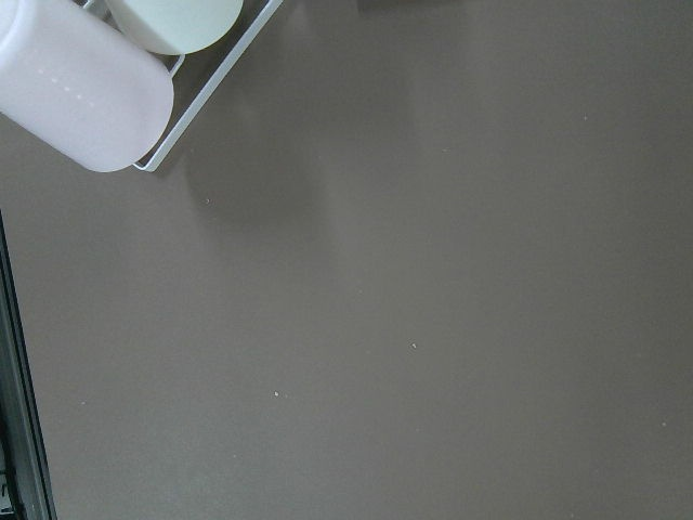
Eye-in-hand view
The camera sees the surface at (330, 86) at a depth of 36.5 cm.
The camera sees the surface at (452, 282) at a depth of 36.9 cm.
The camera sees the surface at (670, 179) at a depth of 35.3 cm.
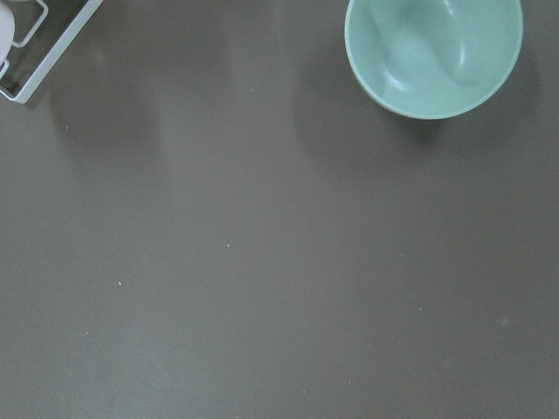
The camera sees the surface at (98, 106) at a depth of 38.0 cm.
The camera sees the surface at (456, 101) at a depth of 33.3 cm.
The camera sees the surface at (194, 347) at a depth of 39.1 cm.
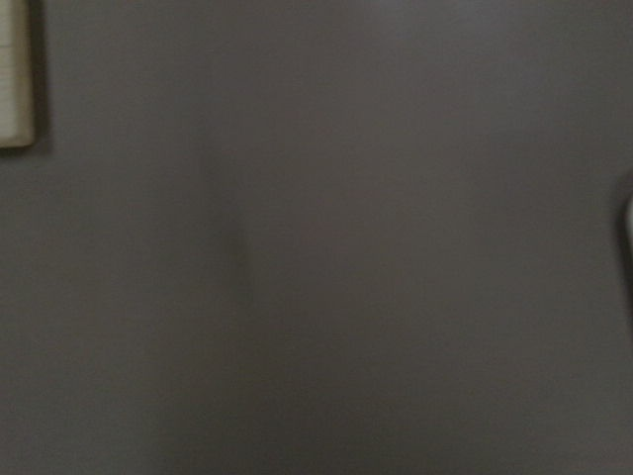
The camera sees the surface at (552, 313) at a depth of 30.6 cm.
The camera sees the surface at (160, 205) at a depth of 31.3 cm.
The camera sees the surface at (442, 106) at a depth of 31.9 cm.
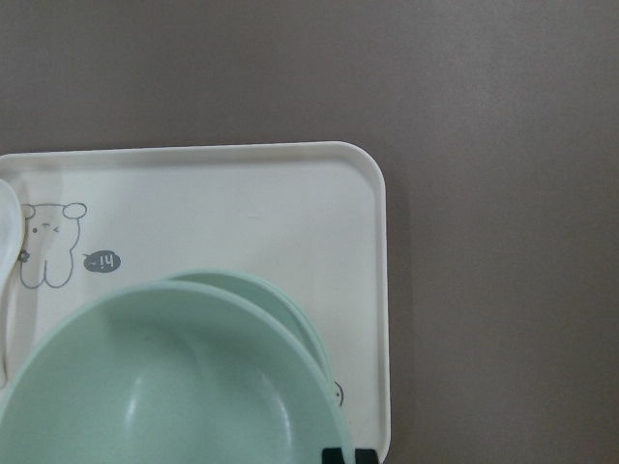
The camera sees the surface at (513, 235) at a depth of 29.2 cm.
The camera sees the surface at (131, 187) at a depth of 32.7 cm.
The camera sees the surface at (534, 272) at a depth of 28.8 cm.
